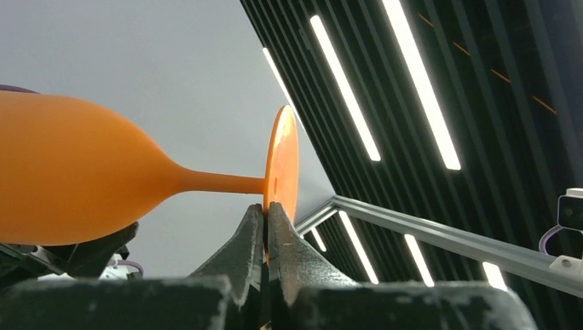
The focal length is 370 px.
**Camera distance of point (108,105)?**
0.79 metres

**Checking: how far is point (458,222) from my camera right now?**
2.48 metres

**Distance of point (323,130) from camera < 6.5 metres? (yes/no)**
yes

